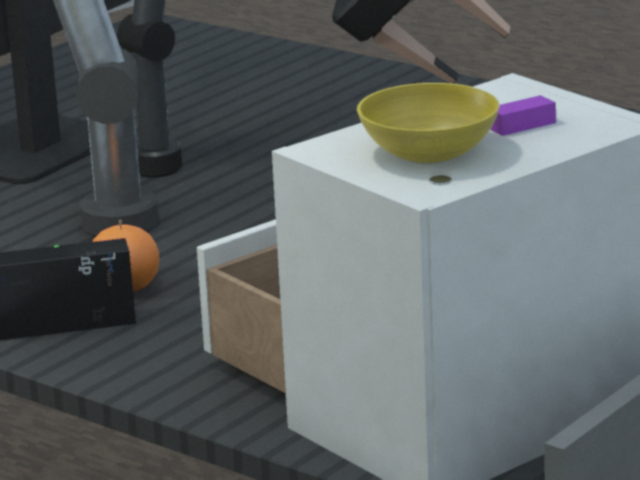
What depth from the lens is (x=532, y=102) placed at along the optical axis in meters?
2.239

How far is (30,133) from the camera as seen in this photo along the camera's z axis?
3.067 meters

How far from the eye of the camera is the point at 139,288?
2643mm

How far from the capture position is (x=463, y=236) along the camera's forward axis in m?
2.091

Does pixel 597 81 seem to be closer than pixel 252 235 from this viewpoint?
No

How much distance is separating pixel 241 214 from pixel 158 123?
0.665ft

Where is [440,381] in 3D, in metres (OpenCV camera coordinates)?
(0.113, 0.132, 2.126)

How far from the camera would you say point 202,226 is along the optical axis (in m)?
2.836

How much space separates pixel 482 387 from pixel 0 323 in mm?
639

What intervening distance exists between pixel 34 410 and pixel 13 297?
179.4cm

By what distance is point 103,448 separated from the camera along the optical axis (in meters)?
4.146

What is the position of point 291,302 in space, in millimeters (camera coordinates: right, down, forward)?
(-28, 62, 2257)

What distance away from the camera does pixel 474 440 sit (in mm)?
2179

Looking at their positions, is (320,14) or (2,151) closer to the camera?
(2,151)

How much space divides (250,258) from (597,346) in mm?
405

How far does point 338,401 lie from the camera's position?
2.241 metres

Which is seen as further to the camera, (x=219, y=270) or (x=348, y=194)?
(x=219, y=270)
